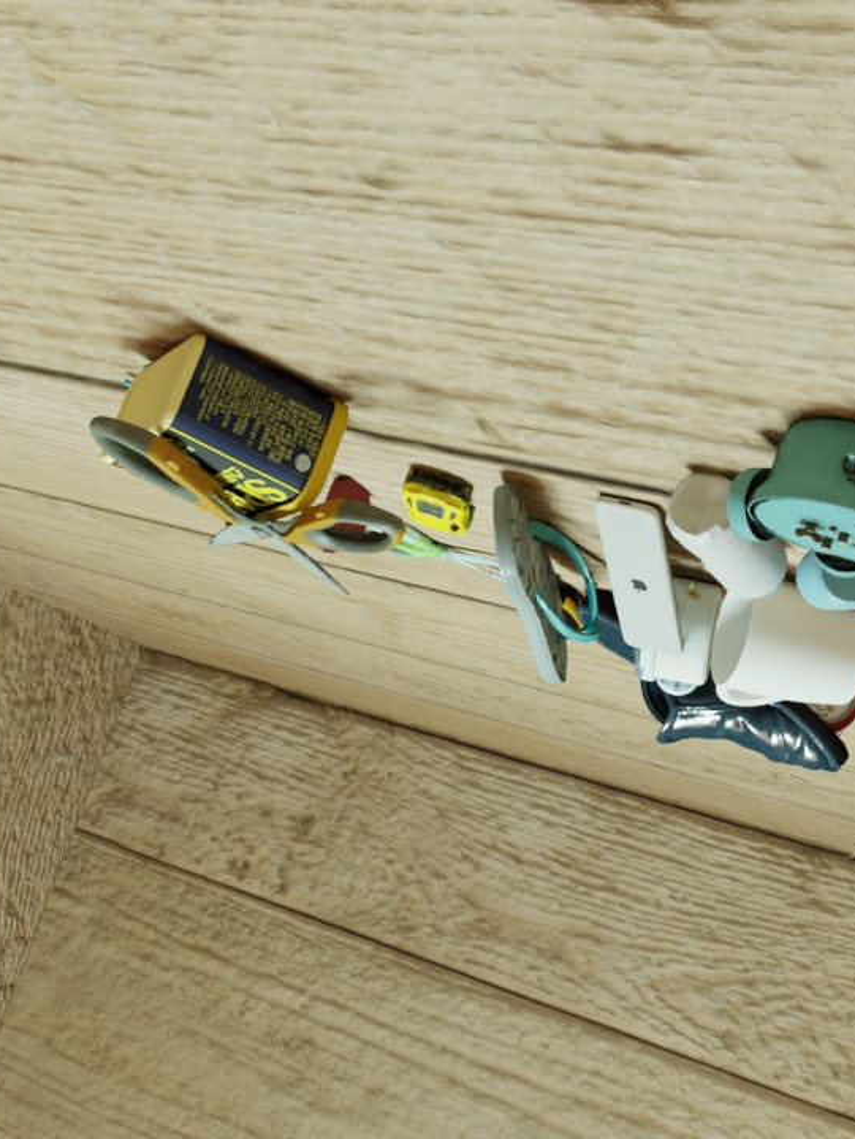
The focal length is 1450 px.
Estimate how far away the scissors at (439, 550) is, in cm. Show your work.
Opposite edges: (394, 544), (500, 571)
True size across the view ~ 9.4 cm
Size in the image = sqrt((500 - 394)**2 + (571 - 544)**2) = 109 px
Distance = focal length * true size / size in the image = 1450 * 9.4 / 109 = 125.0 cm
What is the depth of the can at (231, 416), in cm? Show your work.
Opposite edges: (135, 375), (324, 482)
True size across the view ~ 13.8 cm
Size in the image = sqrt((324 - 135)**2 + (482 - 375)**2) = 217 px
Distance = focal length * true size / size in the image = 1450 * 13.8 / 217 = 92.2 cm
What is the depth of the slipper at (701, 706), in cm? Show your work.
Opposite edges: (596, 619), (844, 762)
True size across the view ~ 23.5 cm
Size in the image = sqrt((844 - 596)**2 + (762 - 619)**2) = 286 px
Distance = focal length * true size / size in the image = 1450 * 23.5 / 286 = 119.1 cm
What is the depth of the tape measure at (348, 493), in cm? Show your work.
Opposite edges: (345, 474), (345, 533)
True size across the view ~ 4.6 cm
Size in the image = 533 - 474 = 59 px
Distance = focal length * true size / size in the image = 1450 * 4.6 / 59 = 113.1 cm
